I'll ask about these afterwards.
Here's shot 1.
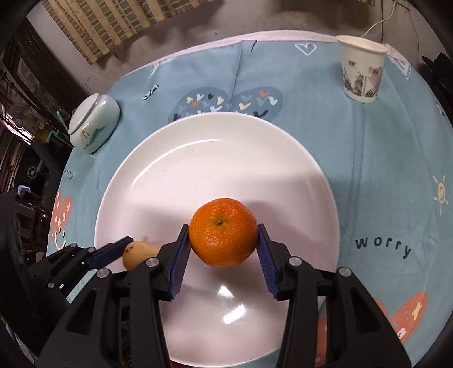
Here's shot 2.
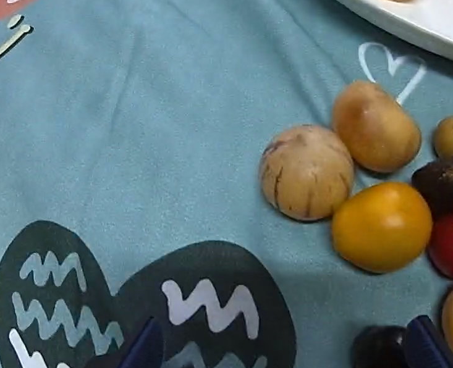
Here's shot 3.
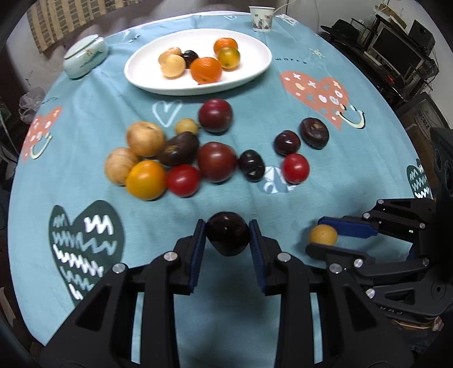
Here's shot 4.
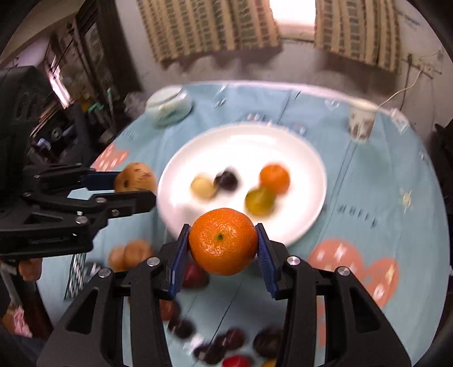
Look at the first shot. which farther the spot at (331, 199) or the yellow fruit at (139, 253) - the yellow fruit at (139, 253)
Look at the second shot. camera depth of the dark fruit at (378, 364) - 121 mm
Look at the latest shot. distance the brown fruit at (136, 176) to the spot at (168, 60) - 1347 mm
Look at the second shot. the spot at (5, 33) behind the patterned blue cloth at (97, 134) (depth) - 43 mm
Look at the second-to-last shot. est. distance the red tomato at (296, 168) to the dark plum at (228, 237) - 102 mm
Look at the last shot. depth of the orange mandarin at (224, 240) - 92 mm
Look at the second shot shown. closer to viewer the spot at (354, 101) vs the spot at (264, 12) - the spot at (354, 101)
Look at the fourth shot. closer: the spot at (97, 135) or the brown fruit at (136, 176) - the brown fruit at (136, 176)
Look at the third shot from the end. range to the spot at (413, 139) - 153 mm
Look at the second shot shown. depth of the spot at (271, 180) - 154 mm
